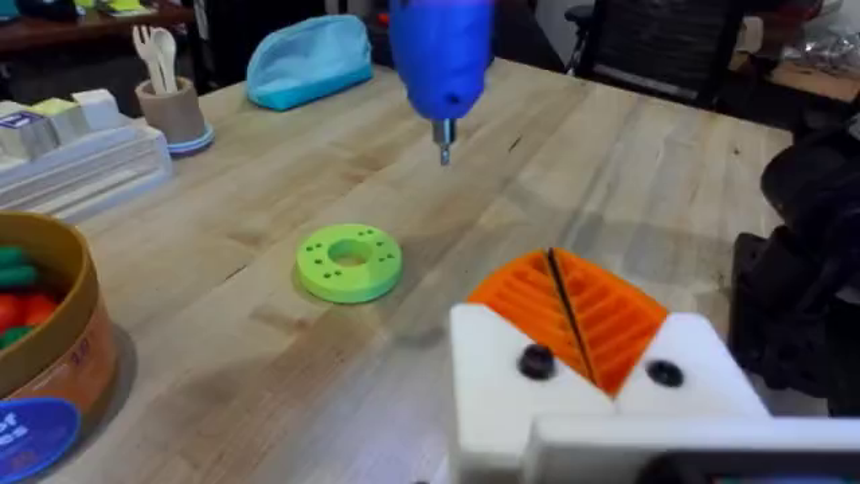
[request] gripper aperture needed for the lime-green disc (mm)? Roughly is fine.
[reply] 85mm.
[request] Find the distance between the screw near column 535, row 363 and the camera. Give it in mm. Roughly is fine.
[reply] 111mm.
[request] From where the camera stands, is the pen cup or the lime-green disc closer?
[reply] The lime-green disc.
